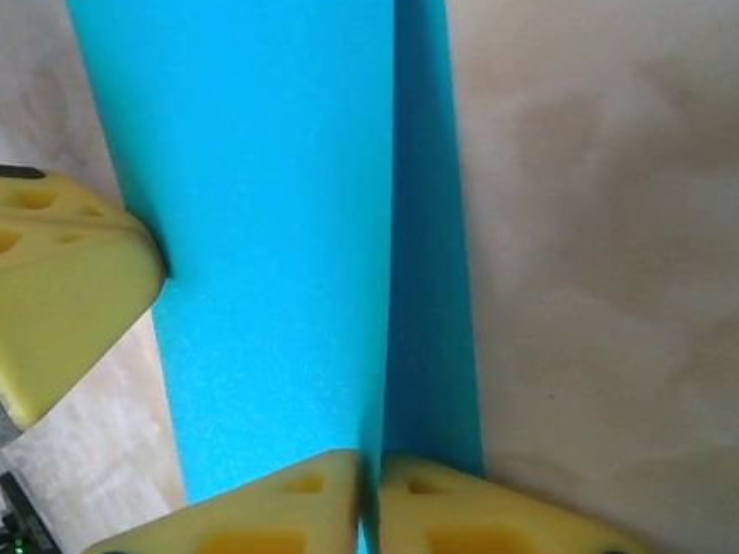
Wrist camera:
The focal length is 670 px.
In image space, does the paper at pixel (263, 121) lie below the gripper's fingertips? no
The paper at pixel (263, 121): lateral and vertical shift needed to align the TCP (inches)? left: 0.6 in / up: 1.7 in
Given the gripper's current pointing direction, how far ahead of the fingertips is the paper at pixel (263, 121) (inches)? about 1.0 in
